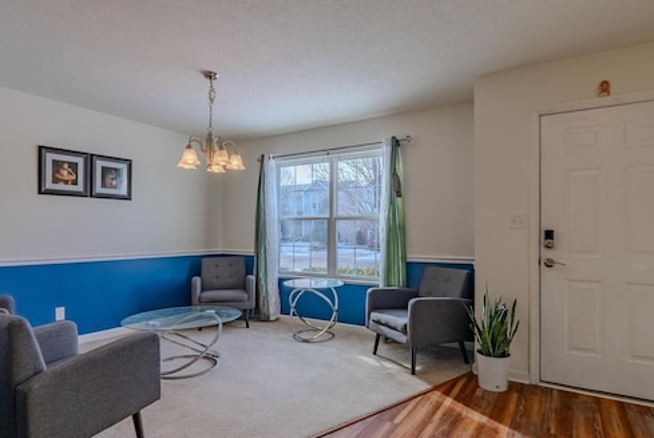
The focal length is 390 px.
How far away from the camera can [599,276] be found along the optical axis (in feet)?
9.11

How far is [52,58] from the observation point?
291 cm

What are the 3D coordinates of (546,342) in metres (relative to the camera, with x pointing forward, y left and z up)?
(2.93, -1.64, -0.93)

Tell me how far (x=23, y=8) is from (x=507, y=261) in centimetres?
358

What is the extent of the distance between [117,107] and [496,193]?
12.2 ft

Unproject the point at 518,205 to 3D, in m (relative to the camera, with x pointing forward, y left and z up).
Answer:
(3.05, -1.47, 0.10)

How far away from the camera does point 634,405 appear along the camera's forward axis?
2.57m

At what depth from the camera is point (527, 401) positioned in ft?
8.70

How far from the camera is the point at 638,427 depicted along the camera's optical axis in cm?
227

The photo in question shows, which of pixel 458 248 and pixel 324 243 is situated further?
pixel 324 243

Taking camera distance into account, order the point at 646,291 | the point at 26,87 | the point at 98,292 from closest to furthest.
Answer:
the point at 646,291 < the point at 26,87 < the point at 98,292

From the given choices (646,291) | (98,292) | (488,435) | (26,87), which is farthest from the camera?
(98,292)

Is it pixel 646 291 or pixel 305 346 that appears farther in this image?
pixel 305 346

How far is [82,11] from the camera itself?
7.57 ft

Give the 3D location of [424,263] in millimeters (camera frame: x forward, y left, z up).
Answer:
(4120, -1022, -468)

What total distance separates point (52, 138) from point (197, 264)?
2.20 meters

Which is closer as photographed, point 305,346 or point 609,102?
point 609,102

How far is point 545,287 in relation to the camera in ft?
9.68

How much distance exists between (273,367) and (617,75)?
10.9ft

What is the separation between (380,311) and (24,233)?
11.1ft

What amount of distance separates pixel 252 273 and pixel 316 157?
5.89 ft

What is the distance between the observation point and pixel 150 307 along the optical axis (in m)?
4.64

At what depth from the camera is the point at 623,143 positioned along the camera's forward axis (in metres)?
2.72
